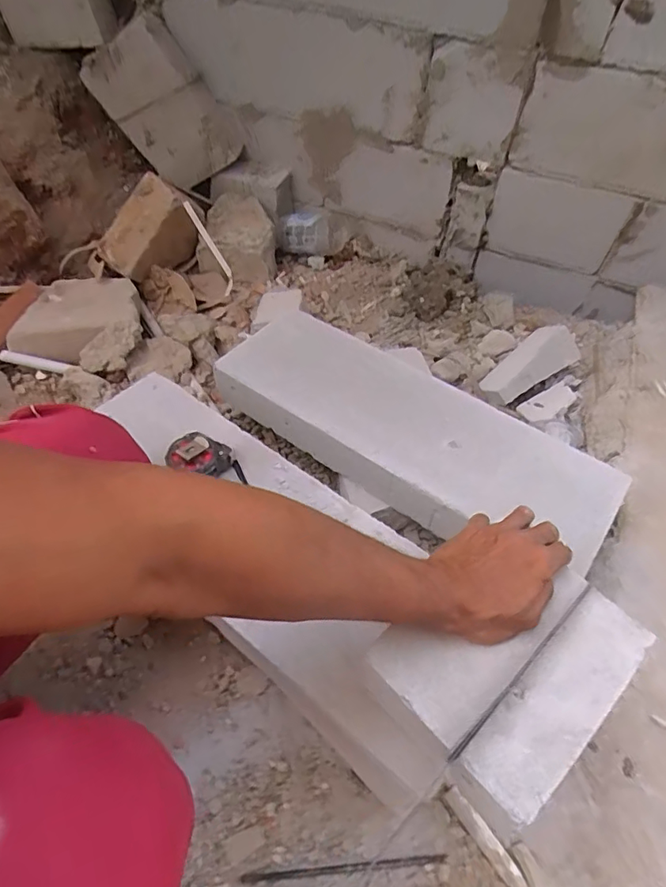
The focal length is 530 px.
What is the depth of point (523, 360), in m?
0.99
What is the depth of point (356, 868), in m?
0.53
